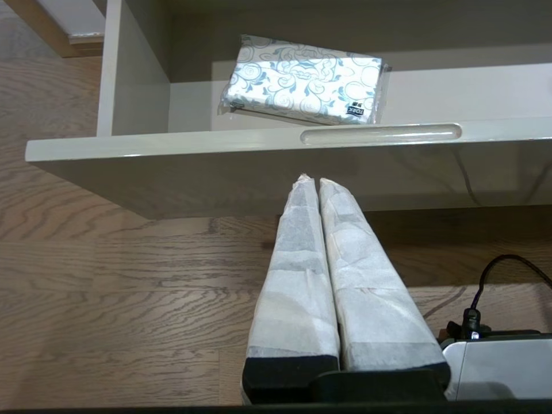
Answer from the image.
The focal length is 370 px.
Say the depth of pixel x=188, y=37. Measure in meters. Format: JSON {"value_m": 0.561}
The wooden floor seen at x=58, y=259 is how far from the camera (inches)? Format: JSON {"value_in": 35.3}
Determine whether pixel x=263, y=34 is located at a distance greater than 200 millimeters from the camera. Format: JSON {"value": true}
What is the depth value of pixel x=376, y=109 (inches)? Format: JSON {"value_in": 19.9}
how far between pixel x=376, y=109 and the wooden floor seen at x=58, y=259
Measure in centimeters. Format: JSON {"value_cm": 80.7}
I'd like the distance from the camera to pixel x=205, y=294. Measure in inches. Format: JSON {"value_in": 33.7}
